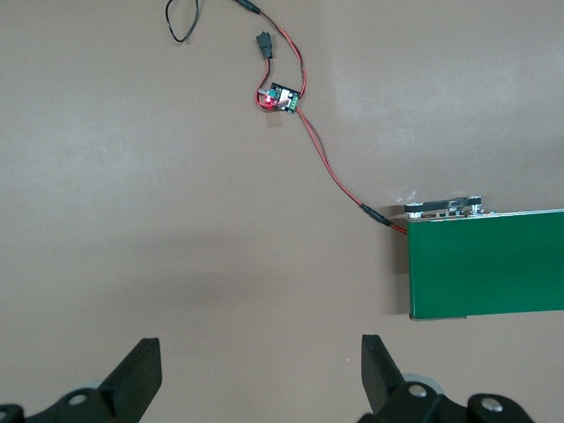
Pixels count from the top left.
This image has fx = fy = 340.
The lateral shift required before the jaws line up with the small circuit board at pixel column 283, row 99 is 0.7cm to the right.
In my own camera frame, to point at the small circuit board at pixel column 283, row 99 I have to go up.
The camera sees the small circuit board at pixel column 283, row 99 at a depth of 54.0cm.
